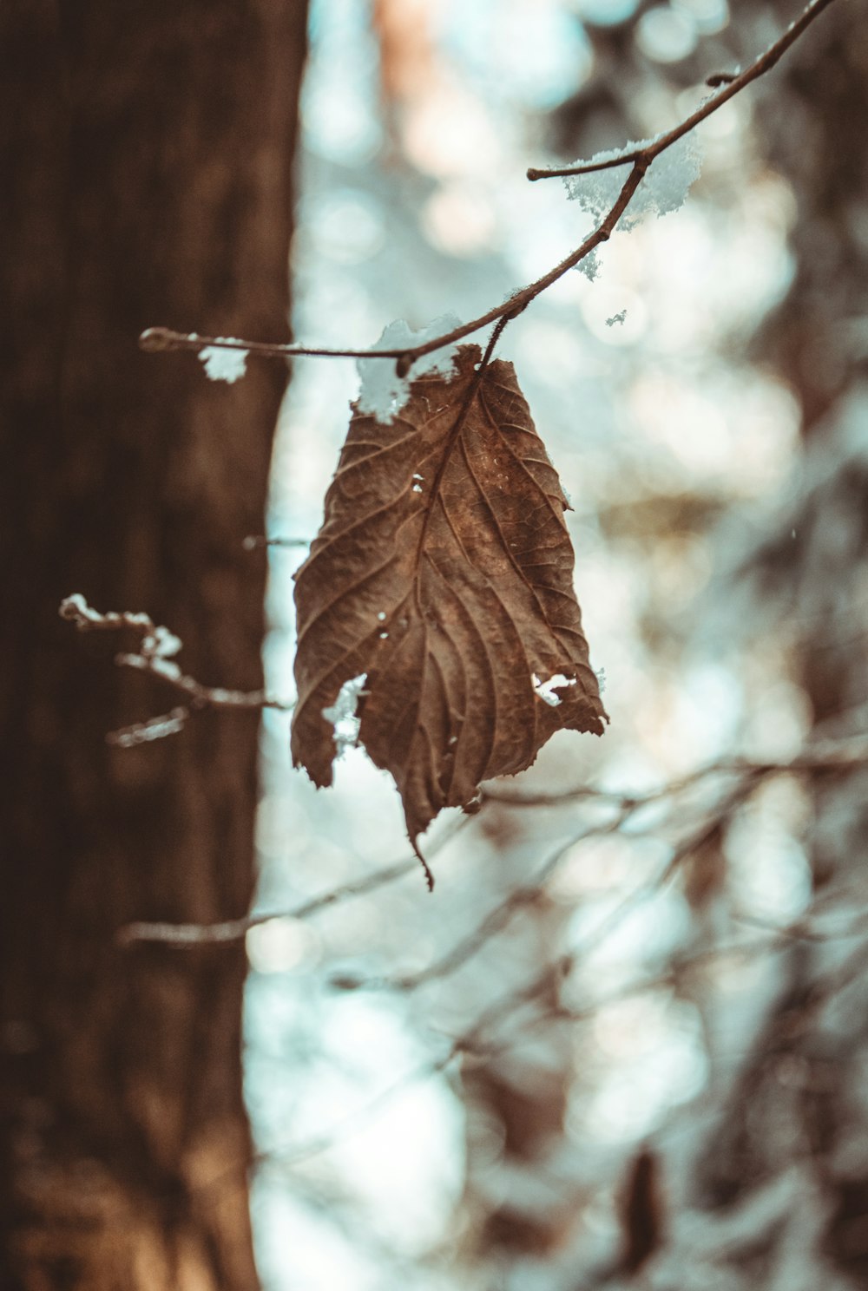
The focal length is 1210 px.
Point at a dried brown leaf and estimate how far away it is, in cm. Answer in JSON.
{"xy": [443, 597], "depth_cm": 18.8}
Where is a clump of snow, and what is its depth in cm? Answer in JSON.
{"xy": [651, 187], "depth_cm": 18.0}
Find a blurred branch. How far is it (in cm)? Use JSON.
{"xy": [266, 917], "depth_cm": 27.8}
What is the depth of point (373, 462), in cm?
18.1
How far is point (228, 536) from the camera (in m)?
0.390
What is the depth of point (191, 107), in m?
0.377
